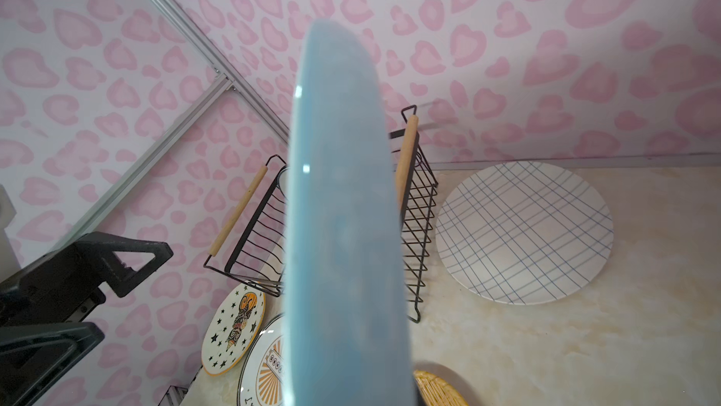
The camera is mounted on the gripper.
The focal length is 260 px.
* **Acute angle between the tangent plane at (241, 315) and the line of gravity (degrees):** 86
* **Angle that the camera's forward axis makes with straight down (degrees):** 51
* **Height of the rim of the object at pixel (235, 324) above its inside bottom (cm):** 1.2
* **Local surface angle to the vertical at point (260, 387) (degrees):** 83
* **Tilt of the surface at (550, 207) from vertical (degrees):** 88
